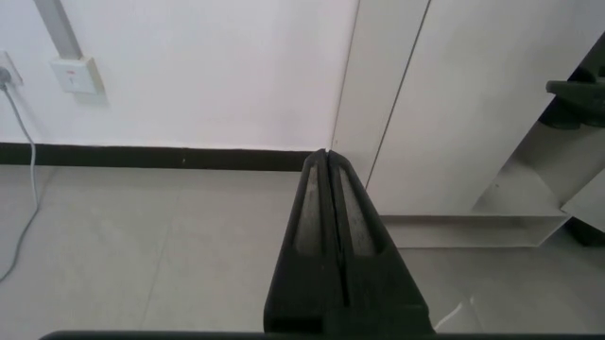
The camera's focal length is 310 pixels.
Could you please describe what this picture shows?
A dark gripper points out over a pale tiled floor towards a white wall with a dark skirting board, with white furniture panels on the right.
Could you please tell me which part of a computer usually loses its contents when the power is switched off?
RAM (main memory)
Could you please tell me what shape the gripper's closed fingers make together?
A tapered, pointed wedge
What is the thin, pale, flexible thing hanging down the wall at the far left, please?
A cable
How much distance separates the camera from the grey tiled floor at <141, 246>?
Maybe 55.8 cm.
